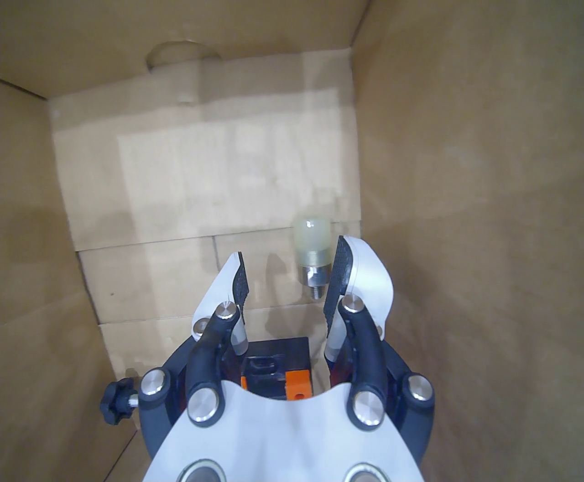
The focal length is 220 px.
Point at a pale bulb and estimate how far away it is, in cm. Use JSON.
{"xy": [312, 249], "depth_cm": 15.3}
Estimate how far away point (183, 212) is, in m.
0.161
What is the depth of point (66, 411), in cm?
14.0
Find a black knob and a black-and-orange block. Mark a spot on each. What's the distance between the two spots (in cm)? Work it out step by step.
Black knob: pixel (115, 397), depth ≈ 16.5 cm
Black-and-orange block: pixel (275, 366), depth ≈ 16.6 cm
Offset across the image ≈ 12.7 cm
Depth offset = 16.6 − 16.5 = 0.1 cm
Total distance = √(offset across the image² + depth offset²) = √(12.7² + 0.1²) = 12.7 cm
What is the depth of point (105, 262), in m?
0.165
